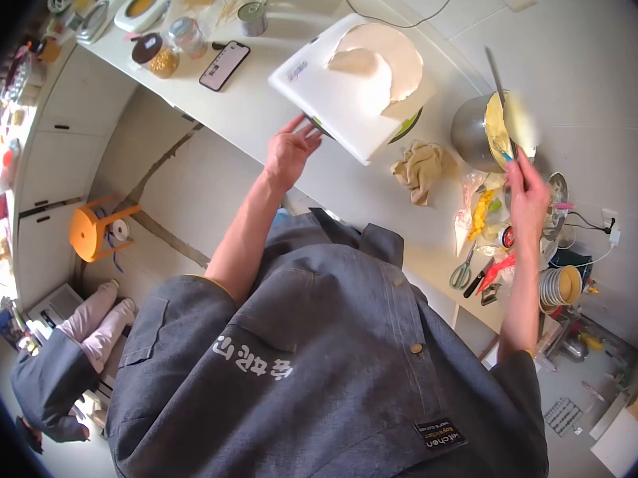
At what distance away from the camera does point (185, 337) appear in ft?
0.626

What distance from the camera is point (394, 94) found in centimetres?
36.4

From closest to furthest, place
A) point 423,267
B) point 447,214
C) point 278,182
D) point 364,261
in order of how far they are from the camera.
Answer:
point 364,261 < point 278,182 < point 447,214 < point 423,267

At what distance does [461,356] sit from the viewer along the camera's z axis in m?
0.209

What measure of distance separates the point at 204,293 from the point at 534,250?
45.7 cm

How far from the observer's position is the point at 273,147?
40.6cm

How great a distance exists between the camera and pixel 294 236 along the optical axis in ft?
1.491

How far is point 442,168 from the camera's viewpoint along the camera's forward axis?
62.2 cm

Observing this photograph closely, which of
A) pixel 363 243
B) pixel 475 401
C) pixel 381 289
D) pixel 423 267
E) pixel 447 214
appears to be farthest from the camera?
pixel 423 267

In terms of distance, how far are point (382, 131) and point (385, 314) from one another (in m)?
0.364

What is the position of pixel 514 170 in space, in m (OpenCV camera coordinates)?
(0.296, -0.103, 0.274)

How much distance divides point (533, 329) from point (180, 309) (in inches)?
19.98

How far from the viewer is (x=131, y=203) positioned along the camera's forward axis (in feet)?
4.114

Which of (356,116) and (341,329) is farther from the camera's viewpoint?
(356,116)

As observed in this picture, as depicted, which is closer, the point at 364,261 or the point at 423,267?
the point at 364,261

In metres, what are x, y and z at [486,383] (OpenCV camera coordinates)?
(0.165, 0.149, 0.172)

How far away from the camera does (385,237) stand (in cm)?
50.2

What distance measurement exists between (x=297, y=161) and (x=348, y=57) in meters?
0.222

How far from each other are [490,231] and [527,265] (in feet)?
1.749

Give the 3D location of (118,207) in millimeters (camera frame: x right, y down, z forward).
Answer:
(-1368, -196, 1245)

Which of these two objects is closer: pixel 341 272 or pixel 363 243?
pixel 341 272

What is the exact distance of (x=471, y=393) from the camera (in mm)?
173

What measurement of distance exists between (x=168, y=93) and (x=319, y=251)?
0.601m
